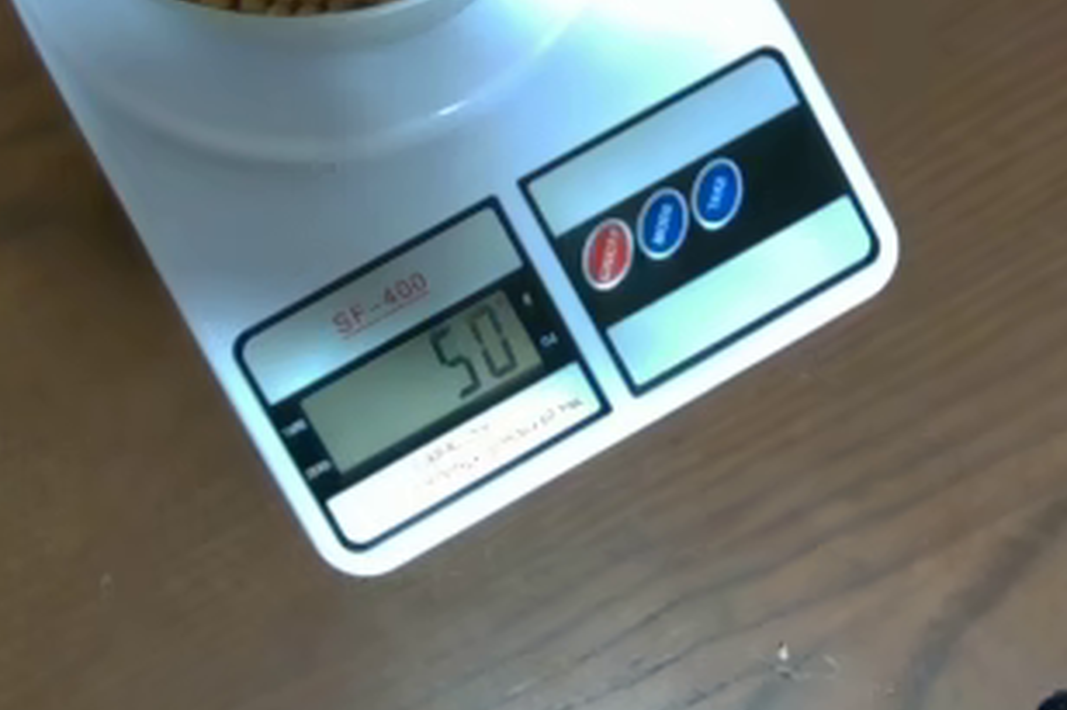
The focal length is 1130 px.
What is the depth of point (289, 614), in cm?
26.3
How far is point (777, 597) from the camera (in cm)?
26.7
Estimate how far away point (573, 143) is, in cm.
25.2
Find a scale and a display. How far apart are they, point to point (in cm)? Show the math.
Scale: at (504, 202), depth ≈ 25.1 cm
Display: at (472, 351), depth ≈ 25.2 cm
Difference in the image plane ≈ 3.4 cm
Depth difference = 25.2 − 25.1 = 0.1 cm
Straight-line distance = √(difference in the image plane² + depth difference²) = √(3.4² + 0.1²) = 3.4 cm
